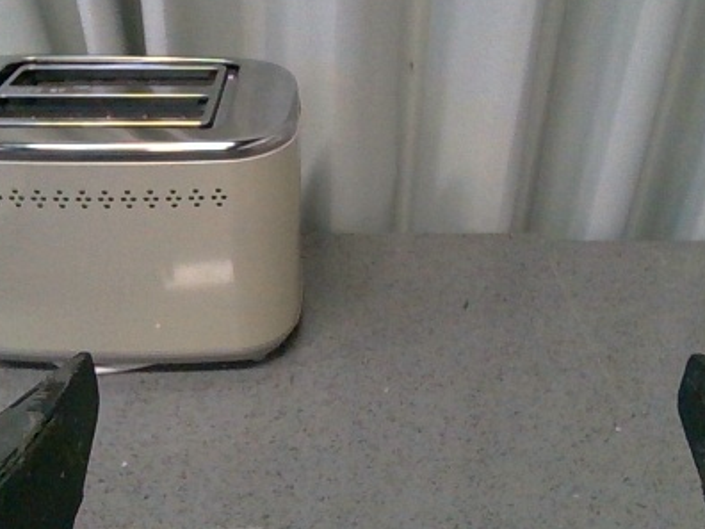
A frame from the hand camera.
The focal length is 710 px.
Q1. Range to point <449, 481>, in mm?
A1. Approx. 437 millimeters.

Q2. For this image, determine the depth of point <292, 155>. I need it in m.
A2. Approx. 0.443 meters.

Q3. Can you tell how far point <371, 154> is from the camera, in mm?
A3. Approx. 663 millimeters.

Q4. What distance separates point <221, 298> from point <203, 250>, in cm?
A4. Approx. 4.0 centimeters.

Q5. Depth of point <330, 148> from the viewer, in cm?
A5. Approx. 63.5 centimeters.

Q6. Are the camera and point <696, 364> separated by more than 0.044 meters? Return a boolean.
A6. True

